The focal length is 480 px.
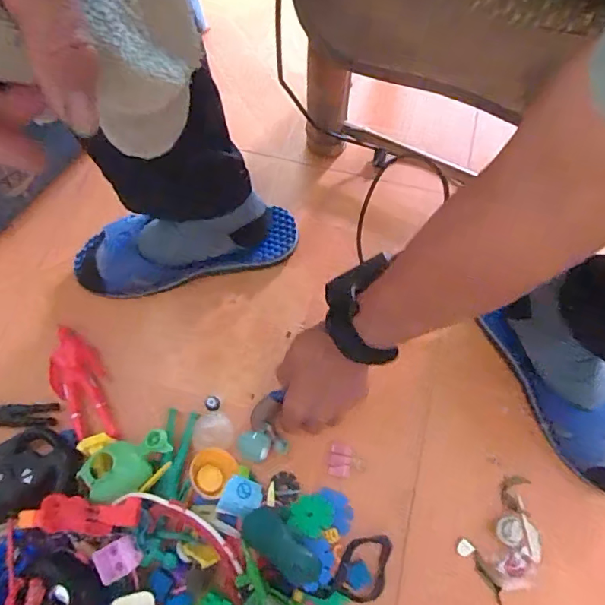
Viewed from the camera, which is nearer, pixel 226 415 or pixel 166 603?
pixel 166 603

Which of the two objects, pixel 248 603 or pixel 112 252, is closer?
pixel 248 603

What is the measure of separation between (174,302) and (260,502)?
10.15 inches

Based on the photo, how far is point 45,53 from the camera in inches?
7.37

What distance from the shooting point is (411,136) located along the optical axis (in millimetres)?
734

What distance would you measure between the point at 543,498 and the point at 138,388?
45.2 cm

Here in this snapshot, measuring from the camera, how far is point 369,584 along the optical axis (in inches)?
18.34

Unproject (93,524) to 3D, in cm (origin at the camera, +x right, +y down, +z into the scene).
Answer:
(-19.2, 20.4, 44.4)

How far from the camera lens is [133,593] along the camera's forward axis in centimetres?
43.8

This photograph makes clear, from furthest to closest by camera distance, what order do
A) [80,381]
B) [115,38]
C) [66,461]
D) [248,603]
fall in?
[80,381] > [66,461] > [248,603] > [115,38]

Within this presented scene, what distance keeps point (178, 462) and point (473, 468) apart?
1.025ft

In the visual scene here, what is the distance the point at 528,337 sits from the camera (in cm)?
52.7

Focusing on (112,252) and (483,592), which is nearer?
(483,592)

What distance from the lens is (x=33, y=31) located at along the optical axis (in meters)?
0.18

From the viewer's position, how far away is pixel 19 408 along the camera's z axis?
0.52m

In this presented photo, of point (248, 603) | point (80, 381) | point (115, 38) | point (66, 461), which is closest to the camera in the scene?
point (115, 38)

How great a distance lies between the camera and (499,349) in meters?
0.56

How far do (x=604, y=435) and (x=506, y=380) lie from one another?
0.11 m

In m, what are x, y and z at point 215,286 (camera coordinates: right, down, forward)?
(-0.108, -0.020, 0.601)

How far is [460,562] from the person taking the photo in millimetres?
480

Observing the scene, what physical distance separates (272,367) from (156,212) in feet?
0.80

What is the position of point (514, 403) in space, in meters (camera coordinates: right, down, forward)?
(0.237, 0.114, 0.542)

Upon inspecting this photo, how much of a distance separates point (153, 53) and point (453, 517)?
1.602ft
